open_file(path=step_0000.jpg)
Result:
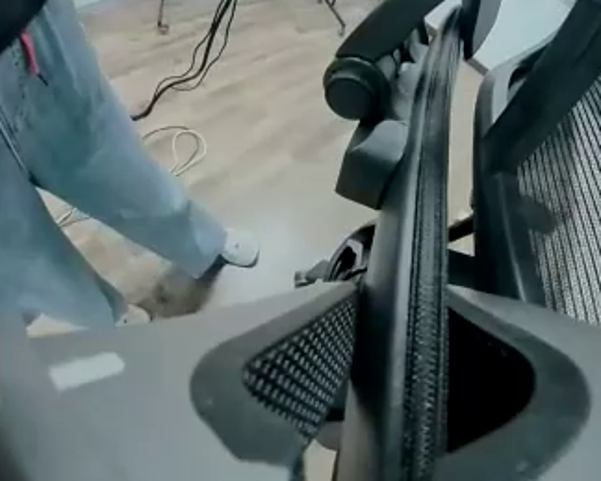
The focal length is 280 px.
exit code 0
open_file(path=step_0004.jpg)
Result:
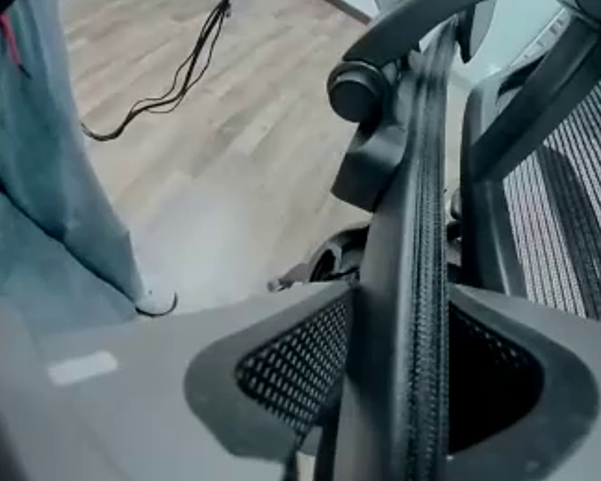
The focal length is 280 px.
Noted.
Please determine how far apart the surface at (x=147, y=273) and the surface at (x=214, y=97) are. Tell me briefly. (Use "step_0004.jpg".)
The distance is about 2.9 ft.
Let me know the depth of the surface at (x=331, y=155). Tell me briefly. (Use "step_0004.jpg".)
The depth is 4.5 ft.
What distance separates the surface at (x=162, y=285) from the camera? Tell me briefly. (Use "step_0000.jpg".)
Roughly 3.4 ft.
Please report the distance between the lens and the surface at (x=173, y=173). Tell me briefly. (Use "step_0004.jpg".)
Close to 3.8 ft.
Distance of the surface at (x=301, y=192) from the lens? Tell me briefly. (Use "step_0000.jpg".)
Depth: 4.1 ft.
